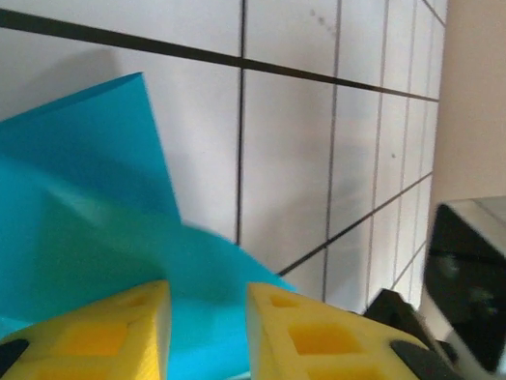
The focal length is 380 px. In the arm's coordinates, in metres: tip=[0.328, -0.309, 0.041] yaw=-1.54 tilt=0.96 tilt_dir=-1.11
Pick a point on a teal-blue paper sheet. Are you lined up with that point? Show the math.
Teal-blue paper sheet: pixel (11, 239)
Where the gripper would land if lowered straight down: (123, 270)
Gap right in the picture ≈ -0.033 m
Gap up in the picture ≈ 0.019 m
Picture right, in the arm's axes = (cos(yaw), sin(yaw)) = (cos(-1.54), sin(-1.54)) = (0.031, -1.000)
Picture up, in the arm's axes = (-sin(yaw), cos(yaw)) = (1.000, 0.031)
Move = gap right × picture right + gap up × picture up = -0.033 × (0.031, -1.000) + 0.019 × (1.000, 0.031) = (0.018, 0.034) m
New position = tip + move = (0.328, -0.309) + (0.018, 0.034) = (0.346, -0.275) m
Length of the move = √(0.018² + 0.034²) = 0.038 m
Lined up (within 0.02 m)? 0.038 ≥ 0.02, so no
